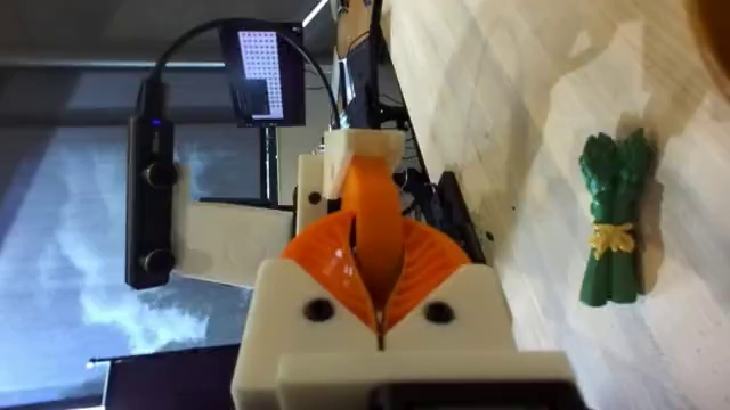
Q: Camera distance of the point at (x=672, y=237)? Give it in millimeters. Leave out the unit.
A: 213
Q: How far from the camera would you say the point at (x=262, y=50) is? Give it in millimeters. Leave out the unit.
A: 1600
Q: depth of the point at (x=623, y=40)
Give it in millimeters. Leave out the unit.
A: 235
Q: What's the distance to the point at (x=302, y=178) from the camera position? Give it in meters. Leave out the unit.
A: 0.258
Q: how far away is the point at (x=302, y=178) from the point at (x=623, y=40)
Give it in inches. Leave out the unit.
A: 7.9
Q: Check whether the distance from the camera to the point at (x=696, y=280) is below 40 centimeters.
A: yep
